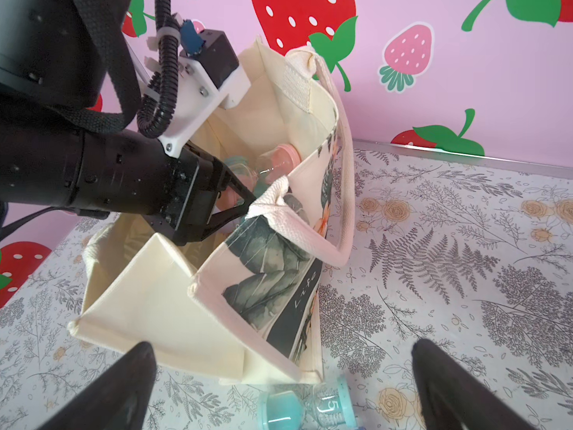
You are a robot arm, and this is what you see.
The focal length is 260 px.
Which is farther away in this picture, the spot at (287, 202) or the spot at (550, 423)? Answer in a sentence. Answer: When the spot at (287, 202) and the spot at (550, 423) are compared by camera distance, the farther is the spot at (550, 423).
Tell me whether the spot at (105, 162) is closer to the camera than the spot at (454, 406). True or false? Answer: False
Please determine whether the spot at (164, 194) is closer to the camera than the spot at (114, 148). True or false? Answer: False
Calculate the distance from the spot at (114, 148) to the spot at (550, 423). Answer in a sentence. Answer: From the spot at (114, 148) to the spot at (550, 423) it is 42.4 cm.
camera to the spot at (246, 267) distance pls
Answer in a sentence. Answer: The spot at (246, 267) appears at a camera distance of 16.3 cm.
